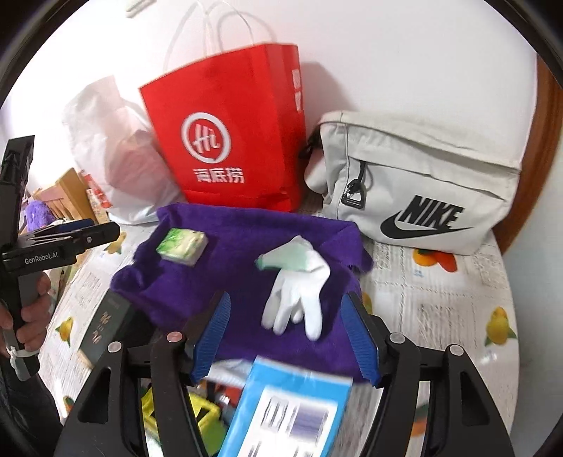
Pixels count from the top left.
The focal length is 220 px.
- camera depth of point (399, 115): 264 millimetres
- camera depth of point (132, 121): 288 millimetres
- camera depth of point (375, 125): 219 millimetres
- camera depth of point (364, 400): 177 millimetres
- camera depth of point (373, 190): 260 millimetres
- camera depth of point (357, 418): 163 millimetres
